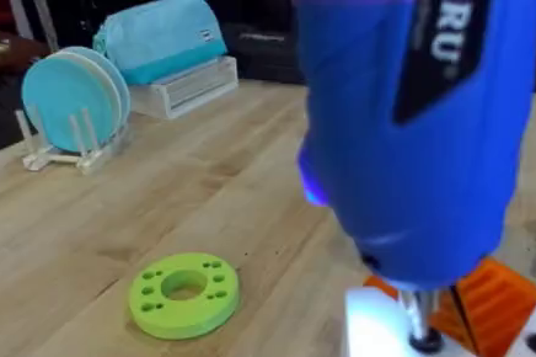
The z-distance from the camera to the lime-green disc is 0.40m.
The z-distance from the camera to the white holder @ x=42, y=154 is 0.57m.
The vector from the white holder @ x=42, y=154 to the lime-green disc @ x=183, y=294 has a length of 0.33m.
